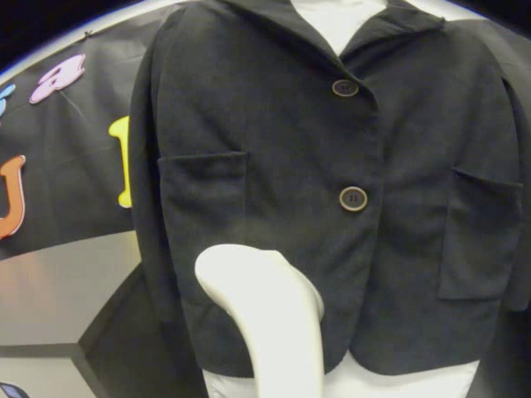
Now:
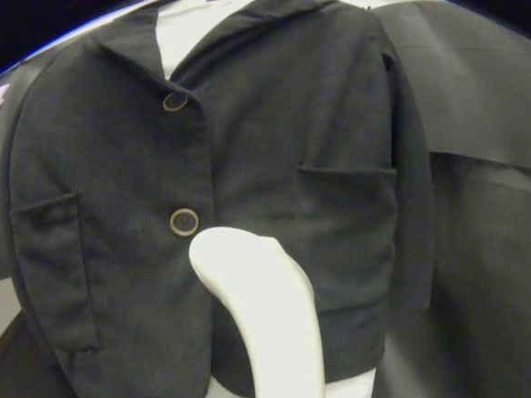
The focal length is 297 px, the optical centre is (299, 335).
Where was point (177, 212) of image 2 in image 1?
[347, 188]
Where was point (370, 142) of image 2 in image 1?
[502, 158]
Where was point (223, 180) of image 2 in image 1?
[391, 167]
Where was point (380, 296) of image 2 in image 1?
[500, 293]
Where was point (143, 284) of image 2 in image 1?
[304, 250]
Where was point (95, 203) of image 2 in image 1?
[264, 164]
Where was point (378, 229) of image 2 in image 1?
[506, 234]
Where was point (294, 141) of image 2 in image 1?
[449, 146]
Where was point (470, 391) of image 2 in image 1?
out of view
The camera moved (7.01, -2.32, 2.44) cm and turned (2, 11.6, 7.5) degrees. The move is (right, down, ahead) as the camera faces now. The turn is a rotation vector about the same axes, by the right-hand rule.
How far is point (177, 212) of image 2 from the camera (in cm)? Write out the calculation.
Same point in image 1: (347, 188)
Lens distortion: too large to triangulate
Depth: about 18.6 cm
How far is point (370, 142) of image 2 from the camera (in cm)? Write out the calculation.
Same point in image 1: (502, 158)
Lens distortion: too large to triangulate
Depth: about 19.5 cm
